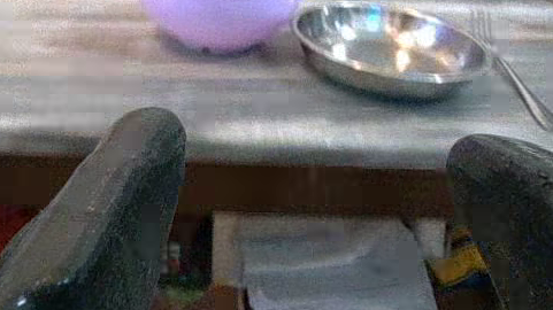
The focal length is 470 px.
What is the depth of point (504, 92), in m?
0.369
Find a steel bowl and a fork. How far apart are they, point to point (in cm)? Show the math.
Steel bowl: at (397, 52), depth ≈ 40.1 cm
Fork: at (539, 111), depth ≈ 34.5 cm
Offset across the image ≈ 10.7 cm
Depth offset = 40.1 − 34.5 = 5.6 cm
Straight-line distance = √(offset across the image² + depth offset²) = √(10.7² + 5.6²) = 12.1 cm
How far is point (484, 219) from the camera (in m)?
0.090
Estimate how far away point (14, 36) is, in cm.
35.8
